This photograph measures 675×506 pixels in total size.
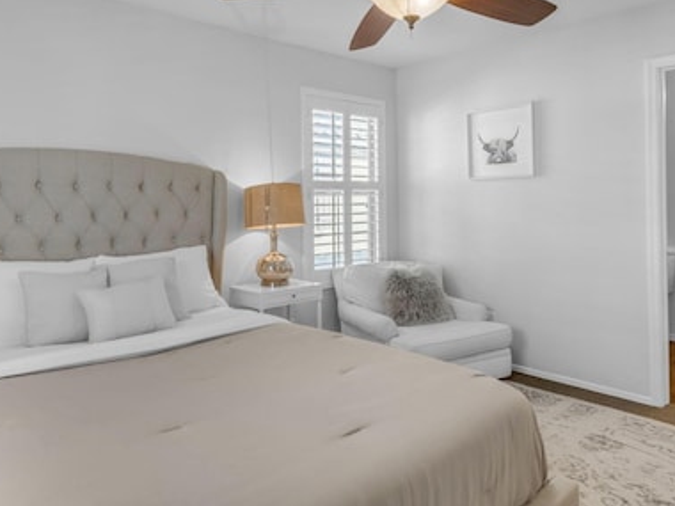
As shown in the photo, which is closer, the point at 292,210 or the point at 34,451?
the point at 34,451

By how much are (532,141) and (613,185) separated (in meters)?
0.64

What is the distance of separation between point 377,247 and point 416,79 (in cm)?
146

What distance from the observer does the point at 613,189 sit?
12.0 ft

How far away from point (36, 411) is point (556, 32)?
3.77 meters

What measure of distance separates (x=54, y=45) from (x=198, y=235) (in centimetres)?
132

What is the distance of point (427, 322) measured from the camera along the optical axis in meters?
4.04

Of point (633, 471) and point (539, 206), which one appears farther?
point (539, 206)

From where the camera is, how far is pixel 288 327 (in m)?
2.75

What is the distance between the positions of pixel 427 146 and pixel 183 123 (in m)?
2.12

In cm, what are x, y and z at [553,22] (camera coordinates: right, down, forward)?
(144, -155, 373)

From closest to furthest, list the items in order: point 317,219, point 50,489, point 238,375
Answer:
point 50,489, point 238,375, point 317,219

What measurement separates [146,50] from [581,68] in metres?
2.80

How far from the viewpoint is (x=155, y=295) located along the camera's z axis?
8.48 ft

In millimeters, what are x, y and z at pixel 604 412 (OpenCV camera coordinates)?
(1580, 934, 3537)

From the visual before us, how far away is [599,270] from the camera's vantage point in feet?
12.5

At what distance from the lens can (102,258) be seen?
2.86 metres

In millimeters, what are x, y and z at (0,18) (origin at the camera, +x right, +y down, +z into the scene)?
(-1686, -1174, 2686)

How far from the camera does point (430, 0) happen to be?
1.95 m

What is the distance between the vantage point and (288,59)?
4015mm

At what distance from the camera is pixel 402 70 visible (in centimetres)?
482

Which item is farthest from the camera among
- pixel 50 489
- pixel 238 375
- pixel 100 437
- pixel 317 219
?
pixel 317 219

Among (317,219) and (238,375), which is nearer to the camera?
(238,375)
